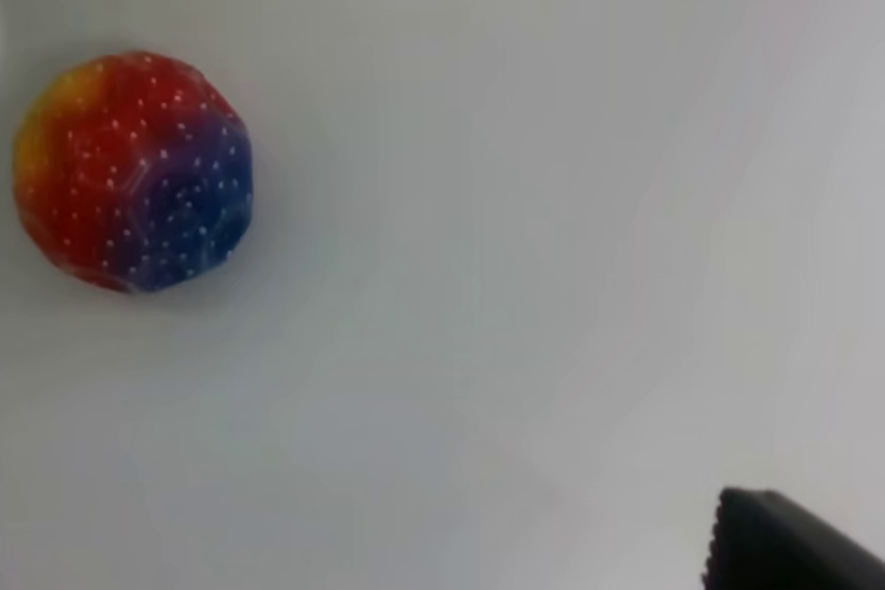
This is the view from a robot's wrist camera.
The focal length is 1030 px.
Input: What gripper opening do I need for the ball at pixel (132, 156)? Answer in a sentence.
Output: To grasp the ball at pixel (132, 156), the gripper must open about 6.4 cm.
